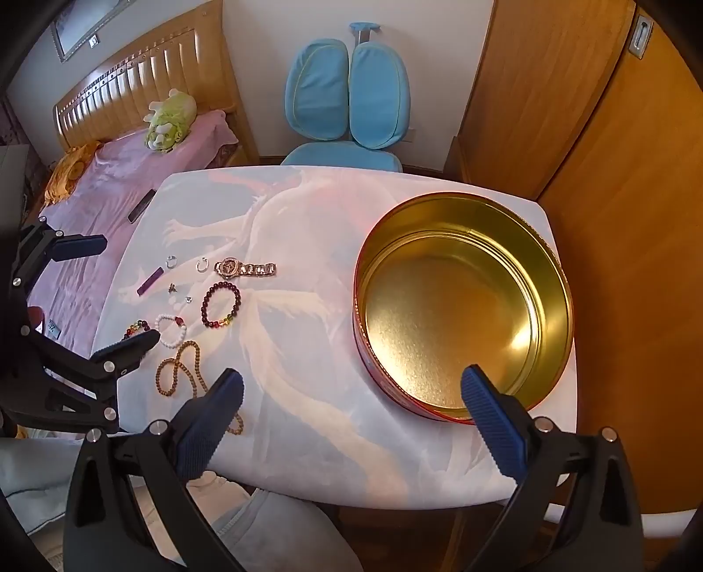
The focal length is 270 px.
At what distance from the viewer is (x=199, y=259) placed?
0.356m

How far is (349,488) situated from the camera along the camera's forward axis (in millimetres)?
239

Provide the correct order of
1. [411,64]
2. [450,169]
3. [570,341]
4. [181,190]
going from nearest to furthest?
[570,341] → [181,190] → [411,64] → [450,169]

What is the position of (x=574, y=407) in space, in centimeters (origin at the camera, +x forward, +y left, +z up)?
(26.6, -31.6, -16.5)

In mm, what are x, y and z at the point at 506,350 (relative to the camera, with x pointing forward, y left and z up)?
(301, -194, -73)

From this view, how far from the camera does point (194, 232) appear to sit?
14.85 inches

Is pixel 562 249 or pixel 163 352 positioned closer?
pixel 163 352

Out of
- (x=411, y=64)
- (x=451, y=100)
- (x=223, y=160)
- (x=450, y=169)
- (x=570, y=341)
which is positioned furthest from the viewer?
(x=450, y=169)

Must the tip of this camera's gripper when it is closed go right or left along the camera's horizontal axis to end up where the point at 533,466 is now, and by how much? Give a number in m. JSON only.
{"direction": "right", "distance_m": 0.047}

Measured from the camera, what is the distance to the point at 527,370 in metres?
0.280

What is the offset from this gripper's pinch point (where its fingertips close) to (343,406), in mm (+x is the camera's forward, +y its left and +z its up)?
(151, 14, -89)

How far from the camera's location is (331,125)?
83.8 centimetres

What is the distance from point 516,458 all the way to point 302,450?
25.6 cm

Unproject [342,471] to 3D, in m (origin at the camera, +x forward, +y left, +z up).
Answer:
(0.248, 0.014, -0.195)

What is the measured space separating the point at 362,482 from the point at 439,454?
0.300ft

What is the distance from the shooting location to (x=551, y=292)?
28.6 centimetres

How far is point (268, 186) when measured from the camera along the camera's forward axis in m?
0.413

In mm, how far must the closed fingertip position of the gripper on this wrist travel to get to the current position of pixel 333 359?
180

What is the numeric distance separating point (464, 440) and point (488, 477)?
0.065 meters

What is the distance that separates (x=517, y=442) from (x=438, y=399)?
23.3 centimetres

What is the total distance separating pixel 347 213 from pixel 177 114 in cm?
98.5

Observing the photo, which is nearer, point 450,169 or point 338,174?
point 338,174

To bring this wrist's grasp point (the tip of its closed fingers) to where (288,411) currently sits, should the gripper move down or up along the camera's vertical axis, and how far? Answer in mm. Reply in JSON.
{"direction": "down", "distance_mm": 96}

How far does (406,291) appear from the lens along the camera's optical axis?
0.335 meters

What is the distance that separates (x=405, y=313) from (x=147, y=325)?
367mm

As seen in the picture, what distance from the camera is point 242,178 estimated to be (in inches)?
16.65

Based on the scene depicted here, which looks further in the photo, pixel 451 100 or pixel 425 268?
pixel 451 100
